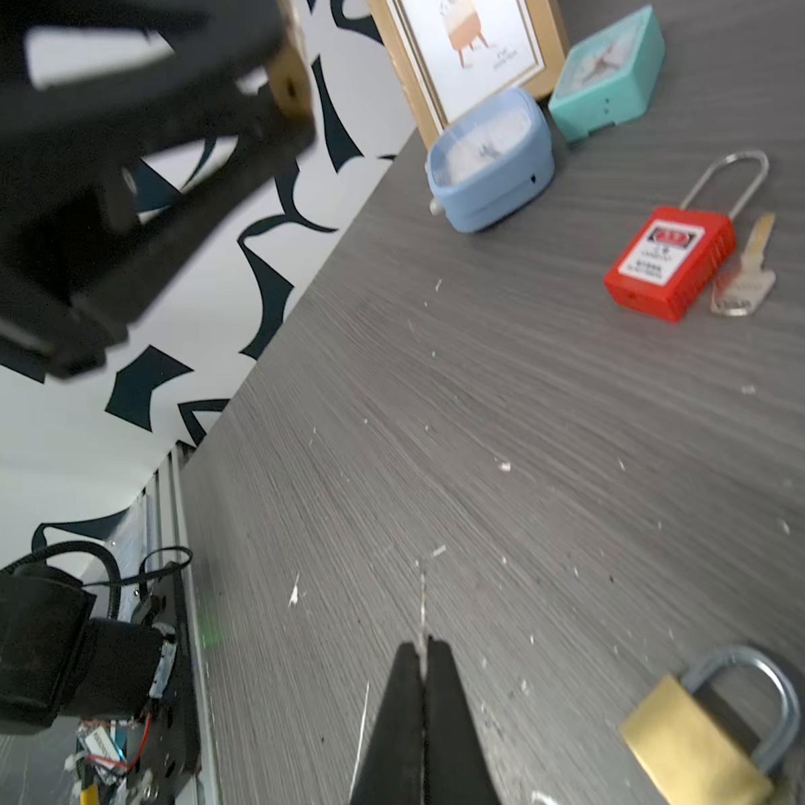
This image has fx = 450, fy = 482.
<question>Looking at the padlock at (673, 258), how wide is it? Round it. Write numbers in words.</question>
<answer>four centimetres</answer>
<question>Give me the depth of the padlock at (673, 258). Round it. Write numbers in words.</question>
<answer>twenty-one centimetres</answer>
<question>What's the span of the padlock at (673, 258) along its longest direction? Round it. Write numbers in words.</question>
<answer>ten centimetres</answer>
